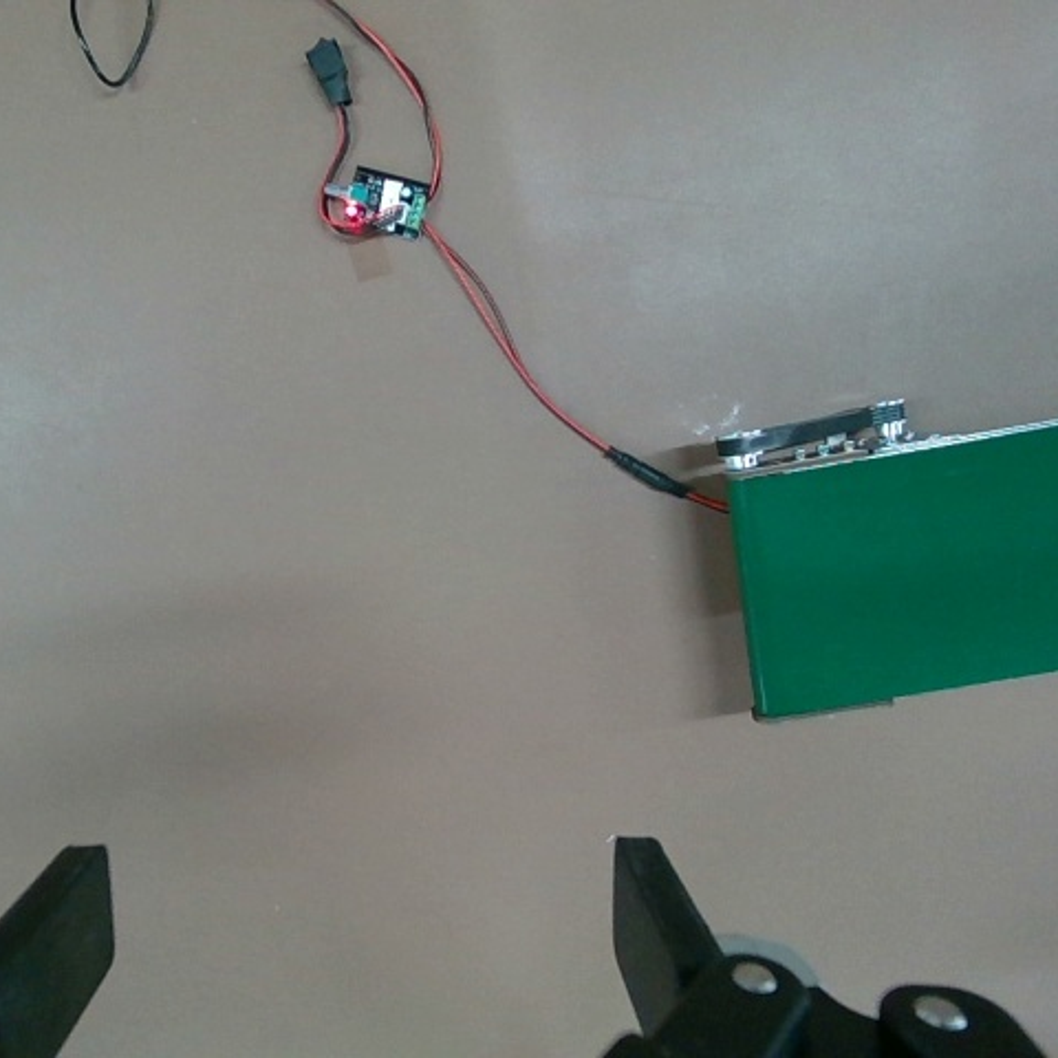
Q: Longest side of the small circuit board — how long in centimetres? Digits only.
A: 4.9
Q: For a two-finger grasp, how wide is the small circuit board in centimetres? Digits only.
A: 3.4
